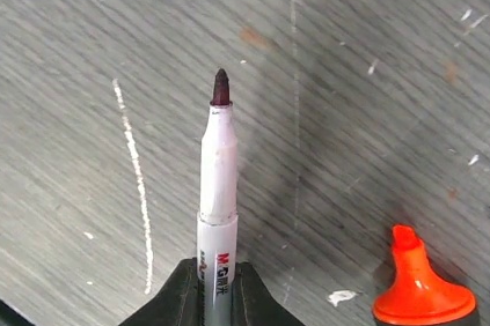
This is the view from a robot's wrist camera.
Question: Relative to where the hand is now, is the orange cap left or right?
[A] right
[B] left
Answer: [A] right

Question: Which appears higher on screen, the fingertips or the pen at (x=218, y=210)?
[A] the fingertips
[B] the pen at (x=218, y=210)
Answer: [B] the pen at (x=218, y=210)

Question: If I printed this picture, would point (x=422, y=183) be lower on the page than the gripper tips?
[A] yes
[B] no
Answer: [B] no

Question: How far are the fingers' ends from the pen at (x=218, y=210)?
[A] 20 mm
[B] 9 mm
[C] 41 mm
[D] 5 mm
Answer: [C] 41 mm

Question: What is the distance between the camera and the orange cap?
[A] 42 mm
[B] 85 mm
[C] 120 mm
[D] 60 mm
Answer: [C] 120 mm

